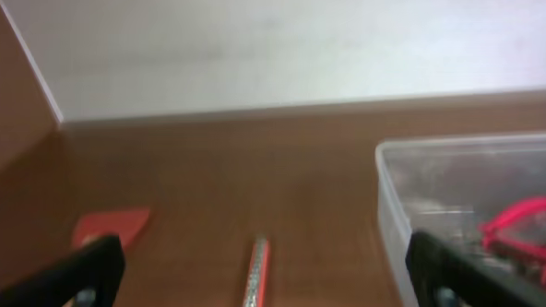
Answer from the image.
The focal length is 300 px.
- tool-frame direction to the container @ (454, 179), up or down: down
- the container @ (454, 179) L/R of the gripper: right
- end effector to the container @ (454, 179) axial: 8.0 inches
